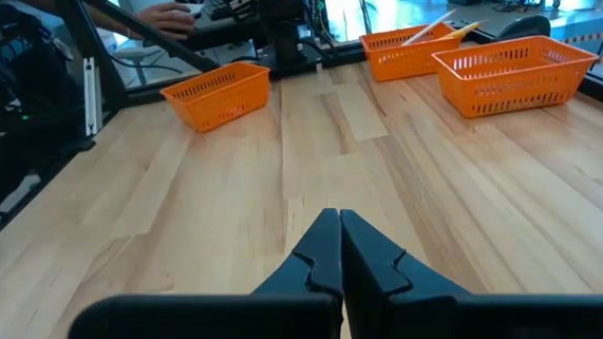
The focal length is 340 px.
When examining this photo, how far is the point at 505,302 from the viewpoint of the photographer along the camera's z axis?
35 mm

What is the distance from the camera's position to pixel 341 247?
79 mm

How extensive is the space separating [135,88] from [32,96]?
231mm

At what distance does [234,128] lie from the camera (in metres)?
0.524

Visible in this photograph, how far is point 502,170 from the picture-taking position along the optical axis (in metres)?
0.327

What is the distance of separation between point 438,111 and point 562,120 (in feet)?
0.446

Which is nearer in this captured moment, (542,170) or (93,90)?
(542,170)

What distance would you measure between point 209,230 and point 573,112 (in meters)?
0.427

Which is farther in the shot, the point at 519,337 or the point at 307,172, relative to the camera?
the point at 307,172

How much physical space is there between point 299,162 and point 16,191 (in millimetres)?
397

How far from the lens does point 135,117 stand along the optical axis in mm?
648

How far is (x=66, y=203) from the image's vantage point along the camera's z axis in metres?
0.428

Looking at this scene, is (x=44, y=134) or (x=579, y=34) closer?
(x=44, y=134)

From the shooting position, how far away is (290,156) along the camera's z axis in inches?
16.66

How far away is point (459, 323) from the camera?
3.8 centimetres

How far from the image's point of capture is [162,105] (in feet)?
2.232

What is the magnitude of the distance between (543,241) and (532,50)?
0.334 metres

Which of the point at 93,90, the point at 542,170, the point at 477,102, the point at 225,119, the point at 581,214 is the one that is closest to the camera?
the point at 581,214

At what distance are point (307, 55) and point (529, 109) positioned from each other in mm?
416

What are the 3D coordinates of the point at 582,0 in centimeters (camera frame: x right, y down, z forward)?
(247.5, -148.8, 290.9)

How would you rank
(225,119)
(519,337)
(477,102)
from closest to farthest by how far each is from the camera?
1. (519,337)
2. (477,102)
3. (225,119)

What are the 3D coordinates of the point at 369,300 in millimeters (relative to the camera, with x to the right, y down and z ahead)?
(14, 27, 71)

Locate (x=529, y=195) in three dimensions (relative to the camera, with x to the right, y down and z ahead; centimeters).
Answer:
(19.8, 2.3, 29.2)
